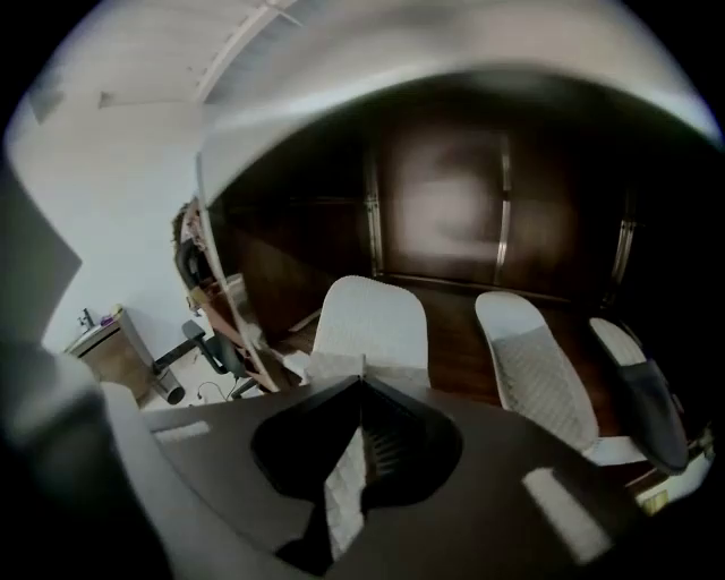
depth reading for the spot at pixel (471, 213) (cm) ... 38.0
depth reading for the spot at pixel (425, 210) (cm) ... 44.3
depth reading for the spot at pixel (440, 231) (cm) ... 45.1
depth reading for the spot at pixel (418, 218) (cm) ... 46.4
